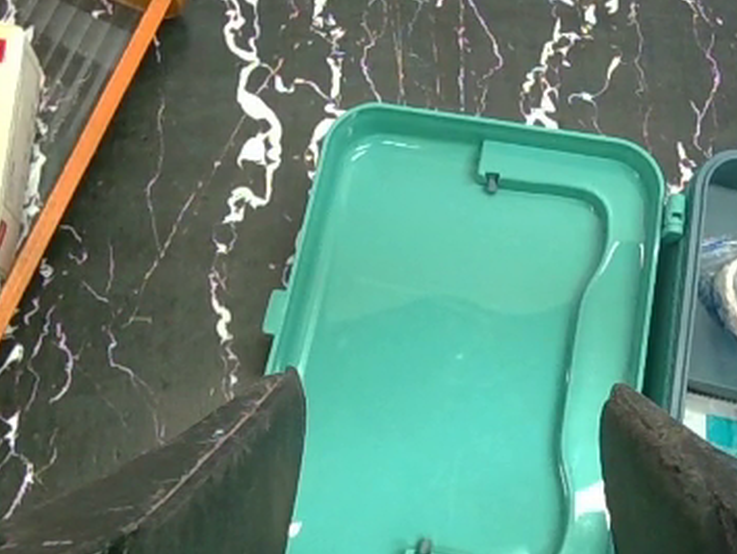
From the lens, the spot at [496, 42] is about 50.5 centimeters away.
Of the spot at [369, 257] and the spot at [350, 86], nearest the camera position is the spot at [369, 257].
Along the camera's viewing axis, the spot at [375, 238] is 38.6 centimeters out.
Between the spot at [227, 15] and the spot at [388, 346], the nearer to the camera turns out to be the spot at [388, 346].
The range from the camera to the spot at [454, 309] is 37.2 centimeters.
